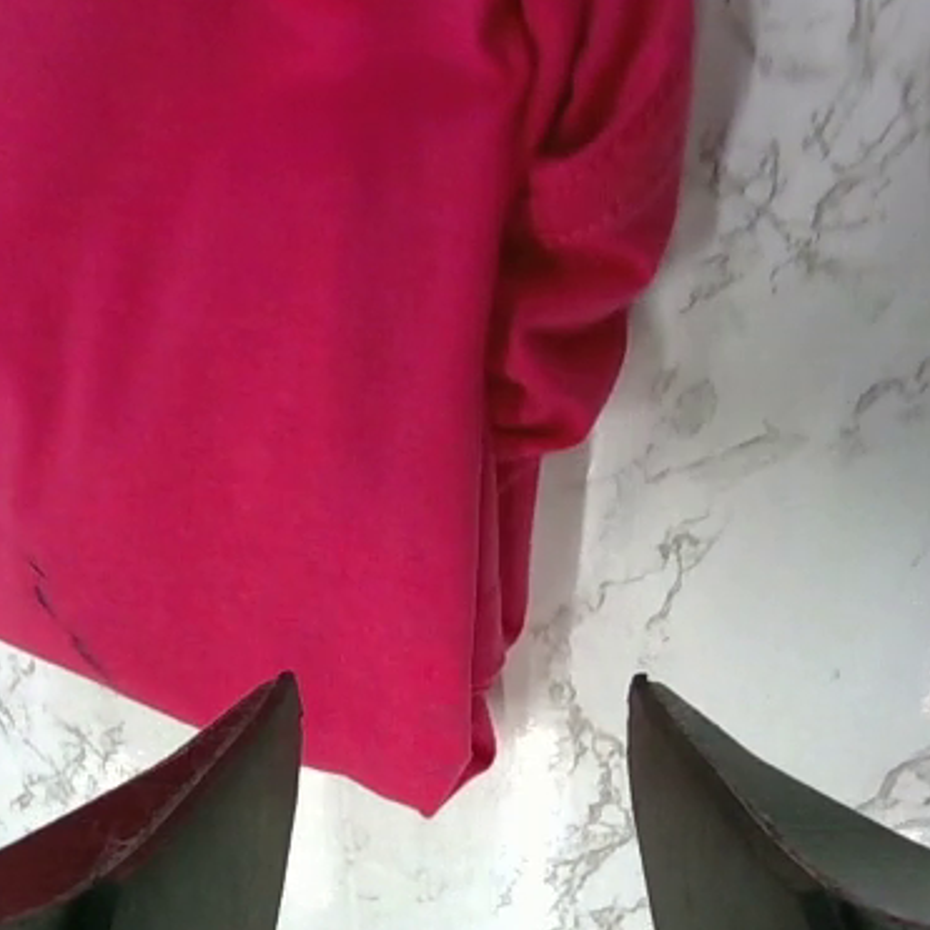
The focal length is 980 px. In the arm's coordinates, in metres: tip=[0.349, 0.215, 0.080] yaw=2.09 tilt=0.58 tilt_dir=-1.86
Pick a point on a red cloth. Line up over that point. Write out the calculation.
Red cloth: pixel (181, 299)
Spot straight below the gripper: (594, 536)
Error right in the image ≈ -0.065 m
Error up in the image ≈ 0.051 m
Image right, in the arm's axes = (cos(yaw), sin(yaw)) = (cos(2.09), sin(2.09)) = (-0.496, 0.868)
Image up, in the arm's axes = (-sin(yaw), cos(yaw)) = (-0.868, -0.496)
Move = error right × image right + error up × image up = -0.065 × (-0.496, 0.868) + 0.051 × (-0.868, -0.496) = (-0.012, -0.082) m
Target = tip + move = (0.349, 0.215) + (-0.012, -0.082) = (0.337, 0.133) m
Distance to move = √((-0.012)² + (-0.082)²) = 0.083 m
Lined up before moving (within 0.02 m)? 0.083 ≥ 0.02, so no
